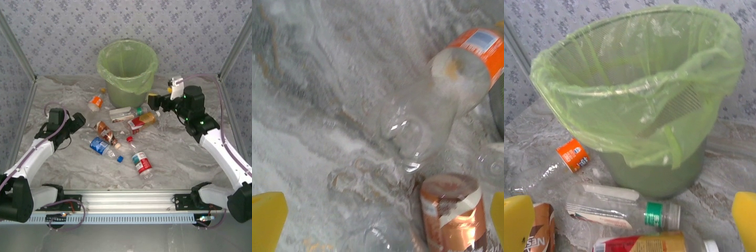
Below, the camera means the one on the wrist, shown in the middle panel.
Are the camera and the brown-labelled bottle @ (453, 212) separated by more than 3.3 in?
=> yes
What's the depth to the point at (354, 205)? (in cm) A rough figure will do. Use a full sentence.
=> Relative to the camera, the point at (354, 205) sits at a depth of 20 cm.
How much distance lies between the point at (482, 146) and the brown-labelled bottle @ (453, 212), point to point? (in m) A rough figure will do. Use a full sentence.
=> Taking depth into account, the point at (482, 146) and the brown-labelled bottle @ (453, 212) are 0.15 m apart.
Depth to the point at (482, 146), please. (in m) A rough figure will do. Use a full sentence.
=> From the lens, the point at (482, 146) is about 0.29 m away.
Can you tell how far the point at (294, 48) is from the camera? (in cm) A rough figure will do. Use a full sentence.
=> In camera coordinates, the point at (294, 48) has a depth of 19 cm.
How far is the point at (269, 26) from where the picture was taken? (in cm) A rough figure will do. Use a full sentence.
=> The distance between the lens and the point at (269, 26) is 18 cm.
